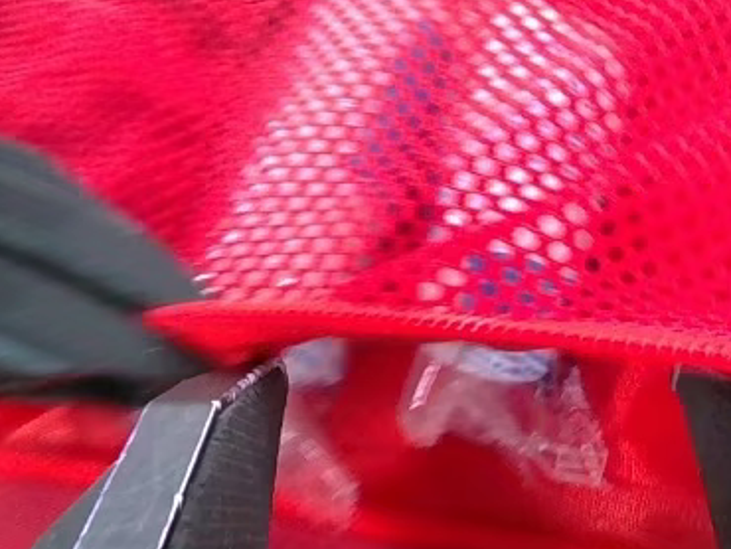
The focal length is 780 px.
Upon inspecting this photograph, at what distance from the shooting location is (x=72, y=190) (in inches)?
4.22

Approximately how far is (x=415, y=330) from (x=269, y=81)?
7.3 cm

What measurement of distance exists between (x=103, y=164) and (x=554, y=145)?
8.7 centimetres

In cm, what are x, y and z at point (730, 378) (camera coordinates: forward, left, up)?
(8.4, -4.1, -1.2)

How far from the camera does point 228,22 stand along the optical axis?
0.553 ft

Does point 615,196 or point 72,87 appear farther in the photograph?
point 72,87

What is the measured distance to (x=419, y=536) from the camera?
0.404 feet

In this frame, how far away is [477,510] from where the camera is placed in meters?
0.123

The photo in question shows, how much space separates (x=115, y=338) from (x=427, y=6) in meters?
0.083

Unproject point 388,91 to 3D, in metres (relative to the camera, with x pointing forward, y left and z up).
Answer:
(0.132, -0.004, 0.030)

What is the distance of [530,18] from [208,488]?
0.101 metres

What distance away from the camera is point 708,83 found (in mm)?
128

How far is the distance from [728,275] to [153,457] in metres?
0.080

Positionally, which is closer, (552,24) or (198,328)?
(198,328)

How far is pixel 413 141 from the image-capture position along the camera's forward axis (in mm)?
125

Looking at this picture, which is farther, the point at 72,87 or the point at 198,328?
the point at 72,87

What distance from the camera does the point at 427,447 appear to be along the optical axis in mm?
122

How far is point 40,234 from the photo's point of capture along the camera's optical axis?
0.102m

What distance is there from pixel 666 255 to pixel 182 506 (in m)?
0.077

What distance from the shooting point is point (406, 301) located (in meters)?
0.107

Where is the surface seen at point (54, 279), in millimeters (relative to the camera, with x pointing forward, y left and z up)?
(101, 40, -1)
